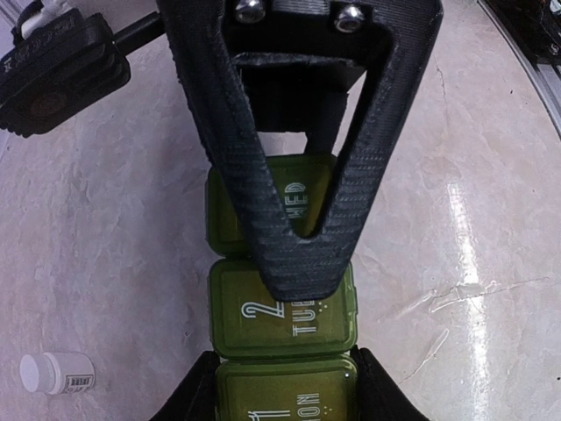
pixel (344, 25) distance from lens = 6.5 cm
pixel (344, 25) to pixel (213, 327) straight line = 8.6 cm
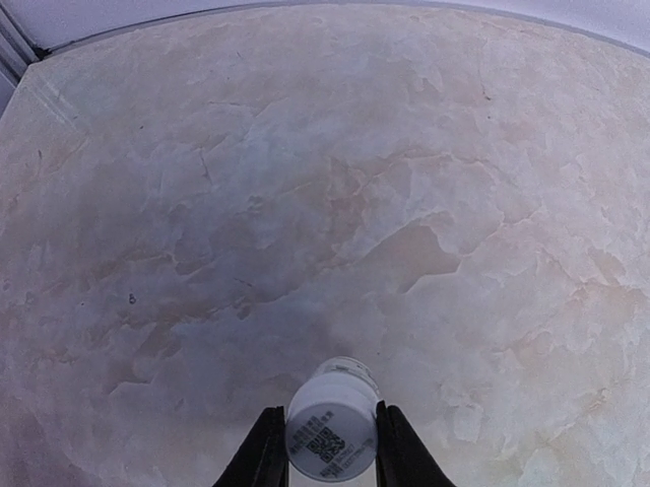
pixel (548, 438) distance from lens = 12.7 cm
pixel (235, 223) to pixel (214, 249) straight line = 1.6 cm
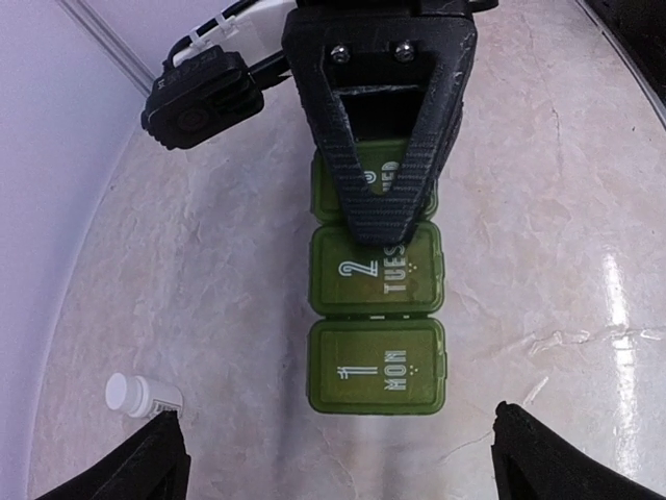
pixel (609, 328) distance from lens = 17.1 cm
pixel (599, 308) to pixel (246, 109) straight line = 22.4 cm
